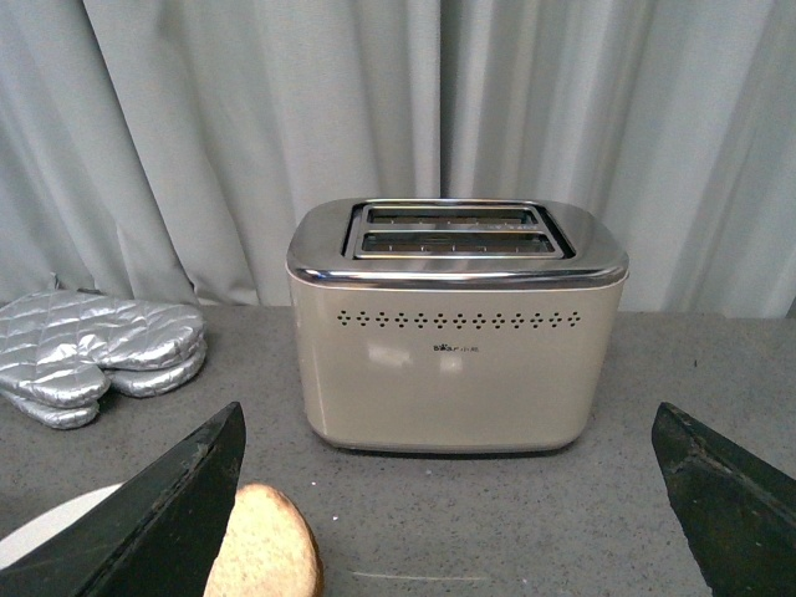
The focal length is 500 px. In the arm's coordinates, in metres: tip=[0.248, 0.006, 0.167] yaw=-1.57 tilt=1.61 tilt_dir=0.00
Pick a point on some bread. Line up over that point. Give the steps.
Bread: at (269, 556)
Going straight down, the gripper lands: below the image
Gap right in the image ≈ -0.086 m
Gap up in the image ≈ 0.104 m
Image right, in the arm's axes = (cos(yaw), sin(yaw)) = (cos(-1.57), sin(-1.57)) = (0.001, -1.000)
Image up, in the arm's axes = (-sin(yaw), cos(yaw)) = (1.000, 0.001)
Move = gap right * image right + gap up * image up = -0.086 * (0.001, -1.000) + 0.104 * (1.000, 0.001) = (0.104, 0.086) m
Target = tip + move = (0.248, 0.006) + (0.104, 0.086) = (0.352, 0.092) m
Distance to move = sqrt(0.104^2 + 0.086^2) = 0.135 m
Lined up already (within 0.02 m)? 0.135 >= 0.02, so no
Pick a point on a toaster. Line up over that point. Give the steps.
Toaster: at (454, 317)
Going straight down, the gripper lands: below the image
Gap right in the image ≈ 0.028 m
Gap up in the image ≈ 0.219 m
Image right, in the arm's axes = (cos(yaw), sin(yaw)) = (cos(-1.57), sin(-1.57)) = (0.001, -1.000)
Image up, in the arm's axes = (-sin(yaw), cos(yaw)) = (1.000, 0.001)
Move = gap right * image right + gap up * image up = 0.028 * (0.001, -1.000) + 0.219 * (1.000, 0.001) = (0.219, -0.028) m
Target = tip + move = (0.248, 0.006) + (0.219, -0.028) = (0.467, -0.022) m
Distance to move = sqrt(0.219^2 + (-0.028)^2) = 0.221 m
Lined up already (within 0.02 m)? 0.221 >= 0.02, so no
